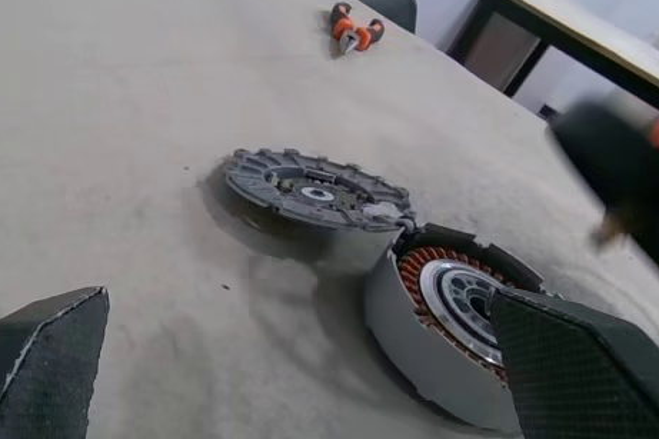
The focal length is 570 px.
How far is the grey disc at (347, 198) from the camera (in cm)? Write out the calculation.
Physical size ≈ 7.7 cm
Edge pixels: (228, 167), (413, 216)
Apparent size = √((413 - 228)² + (216 - 167)²) = 191 px
Depth = focal length × physical size / apparent size = 570 × 7.7 / 191 = 23.0 cm
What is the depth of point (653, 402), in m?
0.062
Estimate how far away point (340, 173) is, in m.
0.257
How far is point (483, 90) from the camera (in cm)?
54.3
